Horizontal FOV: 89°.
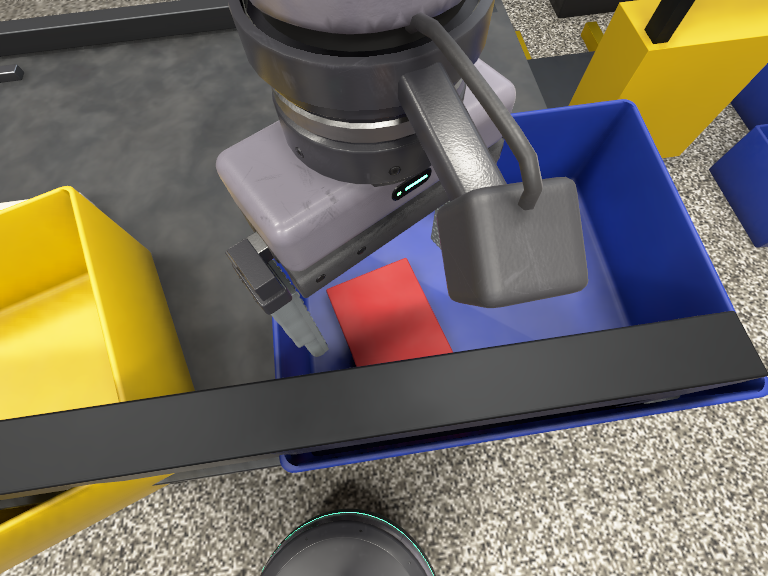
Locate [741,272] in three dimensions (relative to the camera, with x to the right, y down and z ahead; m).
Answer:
(1.233, -0.053, 1.341)

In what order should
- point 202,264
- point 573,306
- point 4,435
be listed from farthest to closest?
point 202,264 > point 573,306 > point 4,435

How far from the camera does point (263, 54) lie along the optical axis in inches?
3.65

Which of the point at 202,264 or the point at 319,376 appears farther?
the point at 202,264

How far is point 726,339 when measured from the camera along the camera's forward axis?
0.744ft

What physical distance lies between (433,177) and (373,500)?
3.758ft

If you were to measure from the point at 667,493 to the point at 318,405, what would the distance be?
51.28 inches

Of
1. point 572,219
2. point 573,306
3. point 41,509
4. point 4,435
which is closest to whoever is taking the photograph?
point 572,219

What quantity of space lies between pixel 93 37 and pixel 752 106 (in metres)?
2.17

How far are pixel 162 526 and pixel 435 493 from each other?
0.77 meters

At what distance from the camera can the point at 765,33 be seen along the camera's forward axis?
1.01 m

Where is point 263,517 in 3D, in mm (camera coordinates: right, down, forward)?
(-338, 644, 1091)

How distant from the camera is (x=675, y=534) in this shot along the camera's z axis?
3.436 ft

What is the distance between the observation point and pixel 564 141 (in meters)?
0.38

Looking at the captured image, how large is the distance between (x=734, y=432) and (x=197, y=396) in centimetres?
150.7

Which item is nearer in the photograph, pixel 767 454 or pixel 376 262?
pixel 376 262

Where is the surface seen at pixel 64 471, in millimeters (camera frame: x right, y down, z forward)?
(-172, 99, 209)

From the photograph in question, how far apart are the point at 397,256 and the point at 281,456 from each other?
235mm

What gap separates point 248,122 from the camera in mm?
521

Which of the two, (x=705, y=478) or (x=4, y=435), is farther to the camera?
(x=705, y=478)

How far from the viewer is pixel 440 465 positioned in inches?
44.49

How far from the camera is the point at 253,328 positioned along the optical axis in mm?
406

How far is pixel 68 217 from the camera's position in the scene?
1.178 feet
